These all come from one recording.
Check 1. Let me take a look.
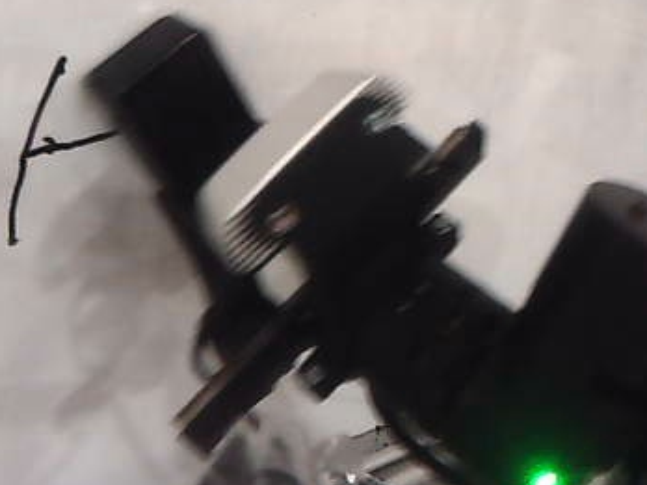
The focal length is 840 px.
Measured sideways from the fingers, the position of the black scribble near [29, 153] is 115mm left.
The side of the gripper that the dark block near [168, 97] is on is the left.
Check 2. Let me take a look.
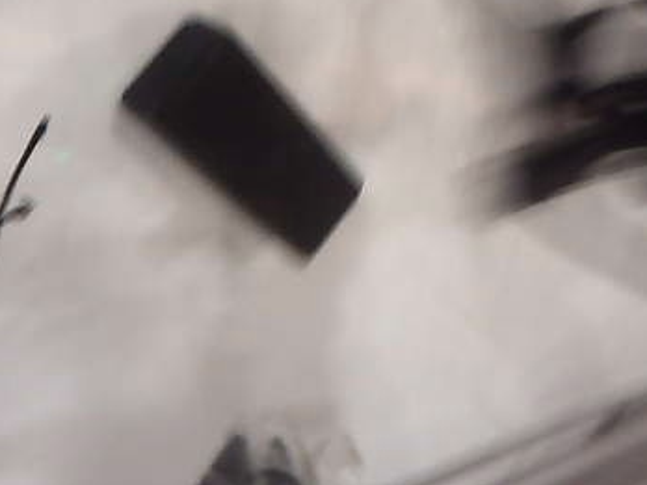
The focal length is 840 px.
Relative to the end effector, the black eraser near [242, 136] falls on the left.
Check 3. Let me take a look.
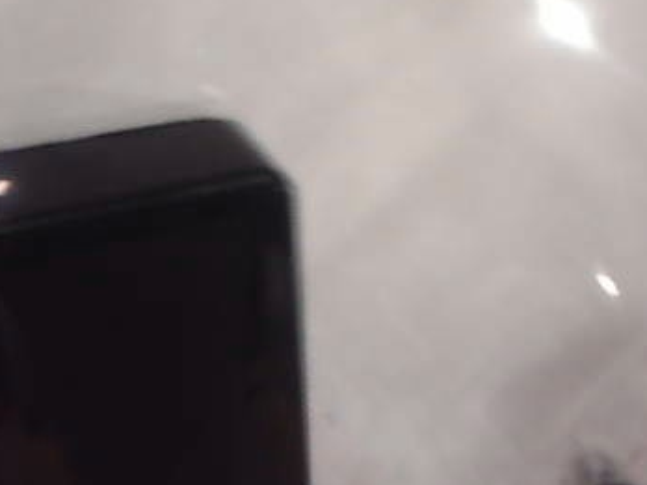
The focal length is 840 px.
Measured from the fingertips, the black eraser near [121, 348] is 37mm away.
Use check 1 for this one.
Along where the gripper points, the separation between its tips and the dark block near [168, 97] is 241mm.
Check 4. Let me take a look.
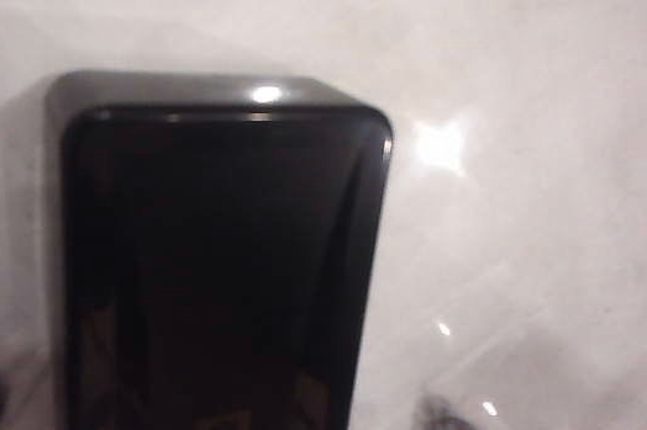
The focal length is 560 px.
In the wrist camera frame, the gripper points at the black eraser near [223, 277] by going up.
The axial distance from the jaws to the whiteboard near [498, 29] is 56mm.
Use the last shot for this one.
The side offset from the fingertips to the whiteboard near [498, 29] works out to 59mm right.
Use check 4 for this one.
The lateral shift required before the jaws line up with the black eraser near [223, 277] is 3mm right.
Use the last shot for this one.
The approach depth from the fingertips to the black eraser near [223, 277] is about 5mm.
